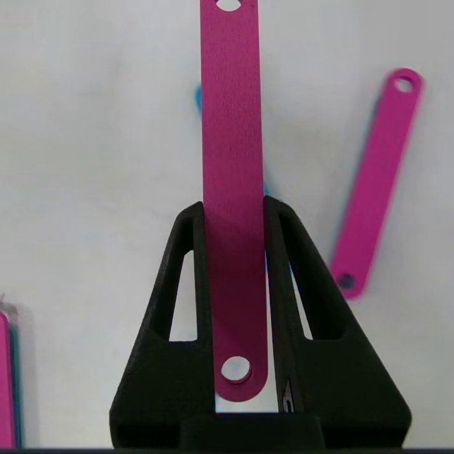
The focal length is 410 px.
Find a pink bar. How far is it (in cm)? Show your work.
Pixel: (371, 196)
Edges: (357, 177), (392, 187)
Apparent span = √((392 − 357)² + (187 − 177)²) = 36 px
Actual span ≈ 1.9 cm
Distance from the camera = focal length × actual span / apparent span = 410 × 1.9 / 36 = 21.6 cm
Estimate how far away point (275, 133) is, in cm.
23.5
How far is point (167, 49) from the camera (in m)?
0.25
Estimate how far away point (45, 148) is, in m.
0.24
